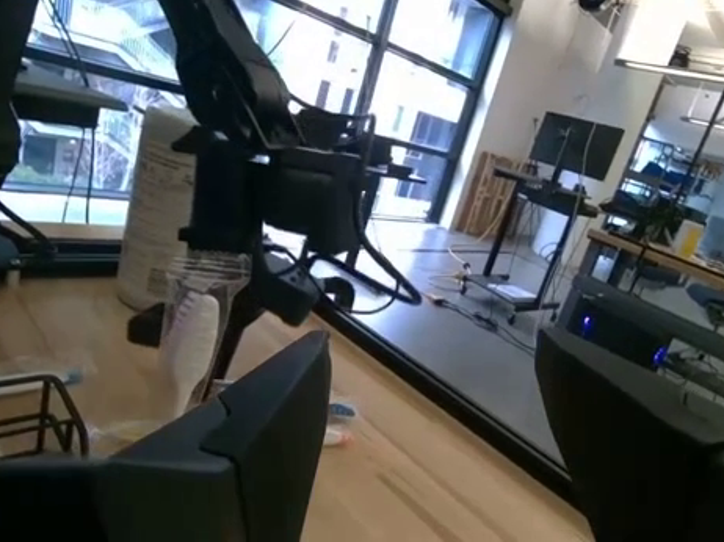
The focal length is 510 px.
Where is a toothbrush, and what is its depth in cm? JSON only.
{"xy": [190, 340], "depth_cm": 33.2}
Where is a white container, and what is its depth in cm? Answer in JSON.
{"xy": [166, 166], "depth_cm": 50.3}
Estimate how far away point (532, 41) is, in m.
4.89
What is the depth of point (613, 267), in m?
3.16
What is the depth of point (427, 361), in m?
2.56
